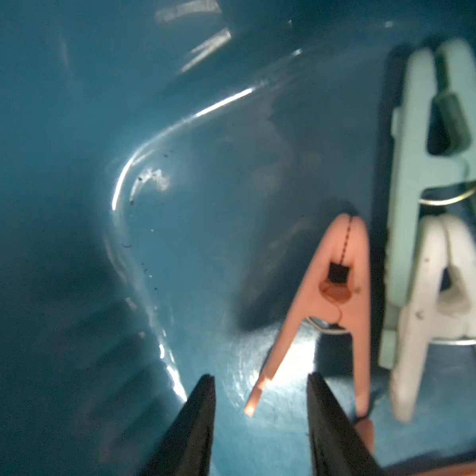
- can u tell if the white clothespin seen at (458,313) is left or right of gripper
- Right, as far as I can tell.
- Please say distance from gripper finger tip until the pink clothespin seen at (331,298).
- About 0.041 metres.
